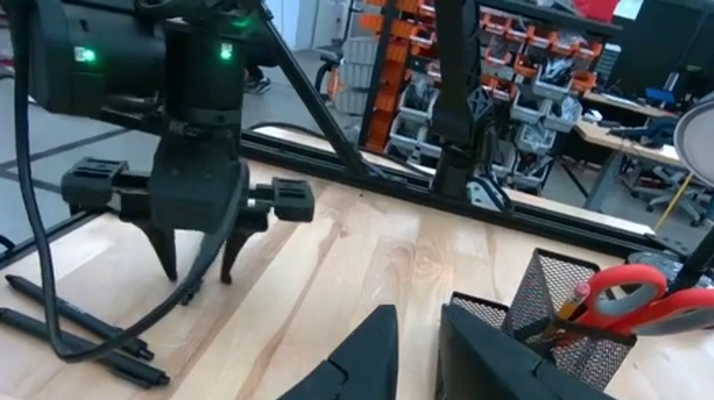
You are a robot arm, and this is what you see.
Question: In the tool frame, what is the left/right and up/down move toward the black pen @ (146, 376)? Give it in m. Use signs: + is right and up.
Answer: -0.158, -0.122

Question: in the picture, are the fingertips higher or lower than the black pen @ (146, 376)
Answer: Higher.

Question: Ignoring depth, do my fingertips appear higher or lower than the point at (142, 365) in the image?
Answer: Higher.

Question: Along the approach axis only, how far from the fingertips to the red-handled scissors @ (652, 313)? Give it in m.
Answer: 0.110

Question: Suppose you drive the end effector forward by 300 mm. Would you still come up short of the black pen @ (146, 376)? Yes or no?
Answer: No.

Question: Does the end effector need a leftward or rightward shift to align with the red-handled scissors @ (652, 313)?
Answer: right

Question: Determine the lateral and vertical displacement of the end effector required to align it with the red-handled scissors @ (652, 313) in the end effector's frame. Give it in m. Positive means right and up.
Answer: 0.137, -0.059

